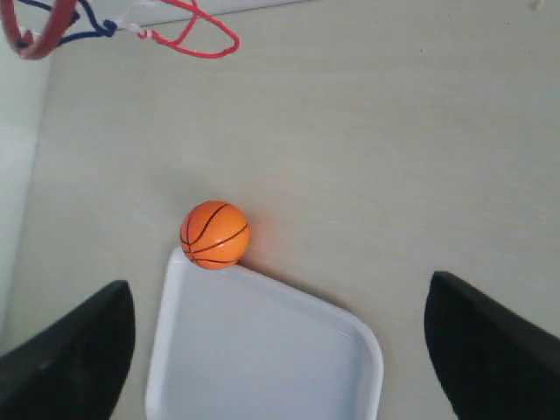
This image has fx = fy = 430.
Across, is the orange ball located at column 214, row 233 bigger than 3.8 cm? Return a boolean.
True
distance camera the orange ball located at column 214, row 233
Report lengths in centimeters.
It's about 32.5 cm away.
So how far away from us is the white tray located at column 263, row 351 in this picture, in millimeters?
Maybe 350 mm.
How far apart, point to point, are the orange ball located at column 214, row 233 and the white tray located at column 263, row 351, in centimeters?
10.7 cm or so.
